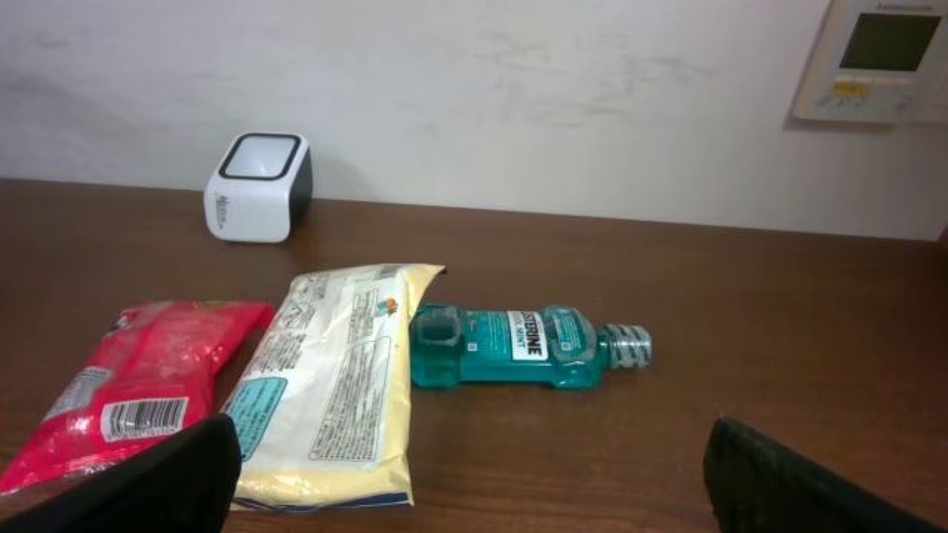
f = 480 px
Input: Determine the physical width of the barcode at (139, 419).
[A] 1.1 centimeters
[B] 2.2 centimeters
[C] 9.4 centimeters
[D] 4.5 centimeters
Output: [B]
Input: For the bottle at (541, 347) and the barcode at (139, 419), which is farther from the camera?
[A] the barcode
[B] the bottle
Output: [B]
